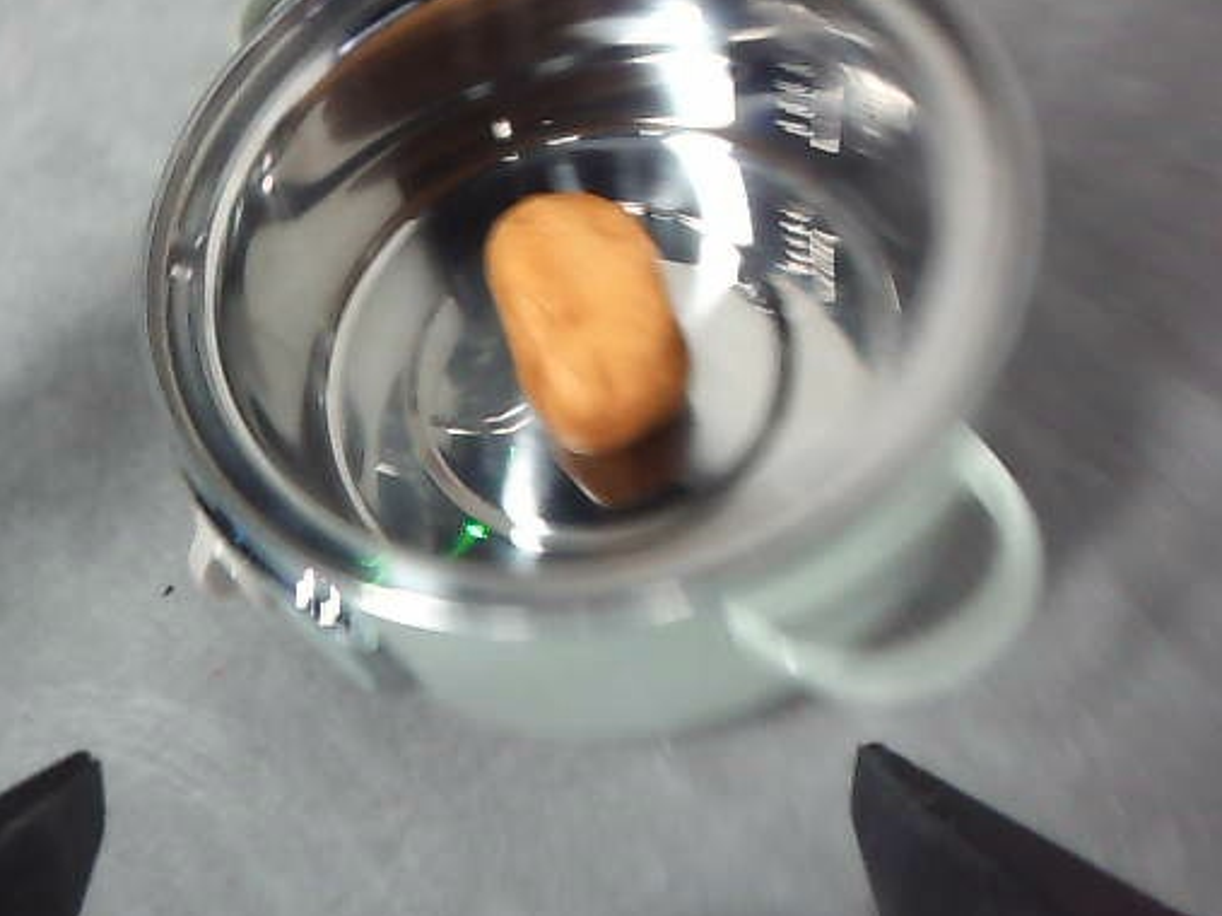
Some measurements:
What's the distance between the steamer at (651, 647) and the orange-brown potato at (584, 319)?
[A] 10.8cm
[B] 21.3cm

A

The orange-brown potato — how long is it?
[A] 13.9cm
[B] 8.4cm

B

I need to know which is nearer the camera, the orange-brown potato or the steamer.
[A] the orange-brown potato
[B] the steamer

B

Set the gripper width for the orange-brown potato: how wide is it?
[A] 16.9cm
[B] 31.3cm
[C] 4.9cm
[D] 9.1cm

C

